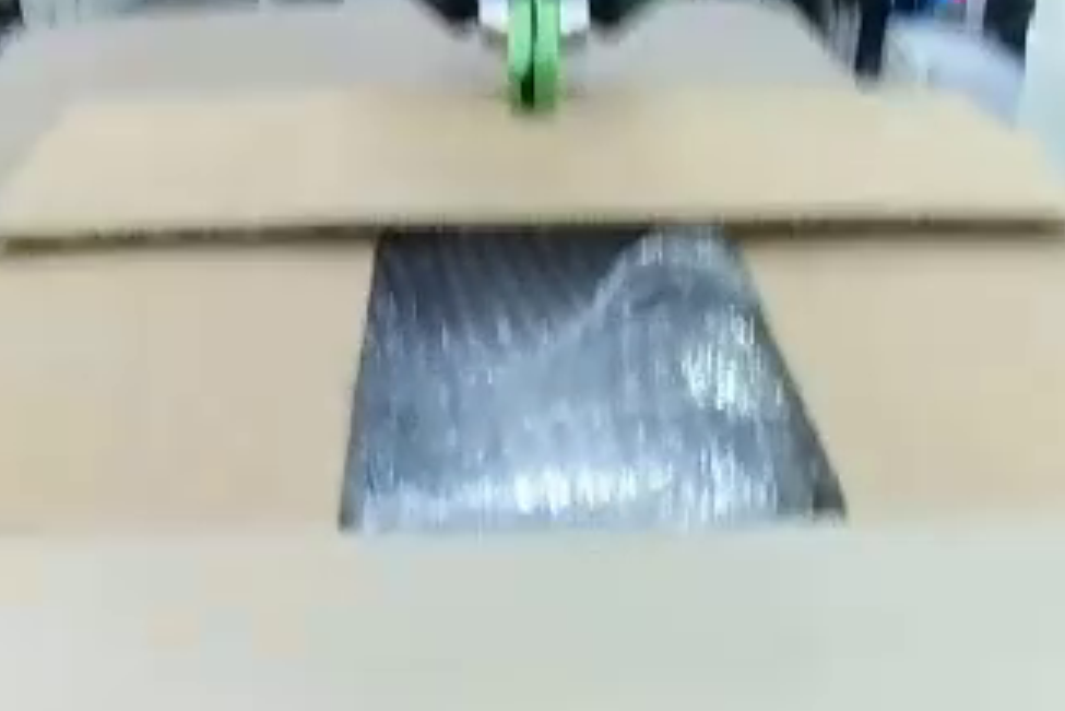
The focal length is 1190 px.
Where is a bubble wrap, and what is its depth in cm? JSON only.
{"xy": [598, 365], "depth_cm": 28.9}
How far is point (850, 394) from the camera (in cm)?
27.5
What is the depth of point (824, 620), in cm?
18.8
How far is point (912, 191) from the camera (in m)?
0.344
